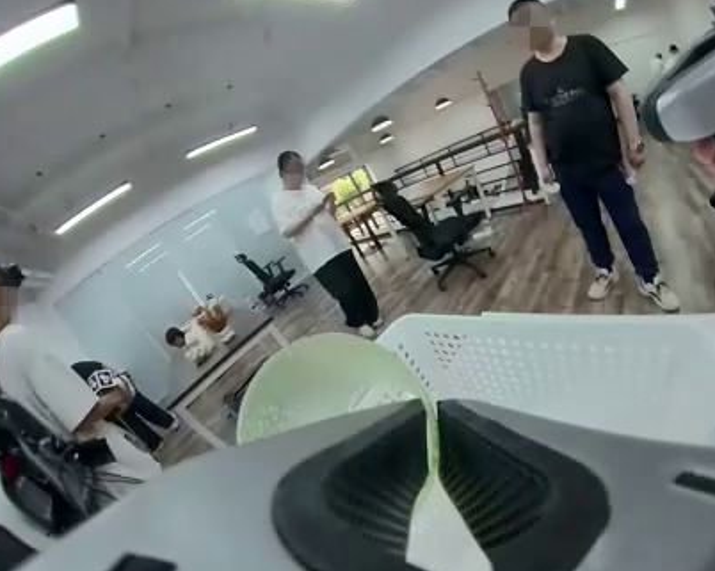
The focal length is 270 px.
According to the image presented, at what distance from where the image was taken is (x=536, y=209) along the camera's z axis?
2674 mm

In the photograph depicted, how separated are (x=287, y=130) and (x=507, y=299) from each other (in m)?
5.510

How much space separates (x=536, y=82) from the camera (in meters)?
0.854

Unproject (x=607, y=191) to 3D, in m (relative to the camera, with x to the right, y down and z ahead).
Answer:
(1.129, -0.447, 0.849)

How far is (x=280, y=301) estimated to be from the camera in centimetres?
508.4

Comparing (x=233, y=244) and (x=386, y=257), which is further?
(x=233, y=244)

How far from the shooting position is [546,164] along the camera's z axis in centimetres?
105.9

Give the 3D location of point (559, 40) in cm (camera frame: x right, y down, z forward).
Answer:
(77.6, -106.9, 66.4)

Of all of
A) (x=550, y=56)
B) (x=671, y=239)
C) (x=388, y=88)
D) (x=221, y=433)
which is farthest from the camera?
(x=388, y=88)

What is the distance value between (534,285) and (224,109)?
5.620 m

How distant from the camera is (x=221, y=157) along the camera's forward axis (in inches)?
184.25

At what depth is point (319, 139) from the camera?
16.012ft

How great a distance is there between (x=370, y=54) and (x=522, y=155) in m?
2.542

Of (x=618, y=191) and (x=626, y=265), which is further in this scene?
(x=626, y=265)

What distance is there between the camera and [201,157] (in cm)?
448.1

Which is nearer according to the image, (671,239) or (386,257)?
(671,239)

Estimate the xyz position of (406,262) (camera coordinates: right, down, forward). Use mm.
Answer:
(628, -303, 3461)

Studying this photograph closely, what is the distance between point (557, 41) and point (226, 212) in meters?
5.281

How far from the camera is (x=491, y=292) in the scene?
1918mm

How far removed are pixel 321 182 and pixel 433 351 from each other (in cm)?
538.1

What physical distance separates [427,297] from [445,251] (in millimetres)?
511

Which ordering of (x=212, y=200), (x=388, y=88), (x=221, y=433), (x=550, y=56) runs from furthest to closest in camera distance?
(x=212, y=200)
(x=388, y=88)
(x=221, y=433)
(x=550, y=56)

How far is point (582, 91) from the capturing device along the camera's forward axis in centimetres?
69.4
